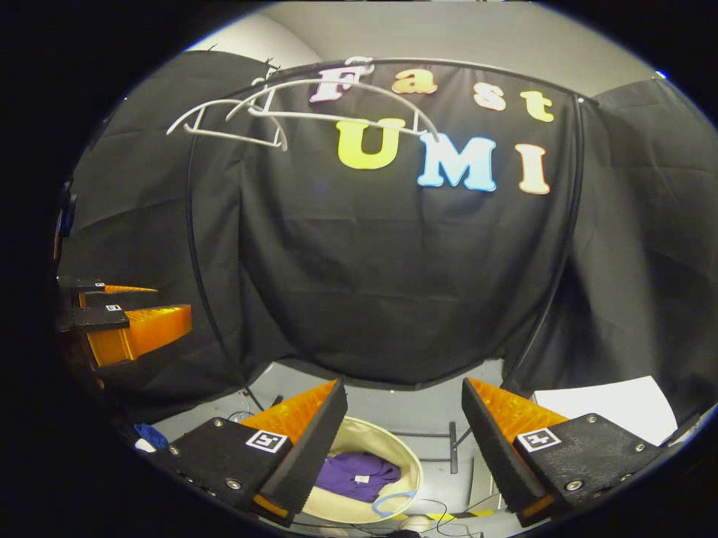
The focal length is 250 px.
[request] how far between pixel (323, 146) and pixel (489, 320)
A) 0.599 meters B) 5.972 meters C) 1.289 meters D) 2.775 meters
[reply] C
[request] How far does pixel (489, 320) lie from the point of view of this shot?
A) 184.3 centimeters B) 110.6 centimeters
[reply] B
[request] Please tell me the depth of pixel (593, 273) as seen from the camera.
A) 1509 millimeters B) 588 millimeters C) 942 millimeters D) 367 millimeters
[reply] B
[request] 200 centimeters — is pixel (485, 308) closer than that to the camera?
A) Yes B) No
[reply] A
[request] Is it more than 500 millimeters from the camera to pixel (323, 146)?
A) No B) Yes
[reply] B
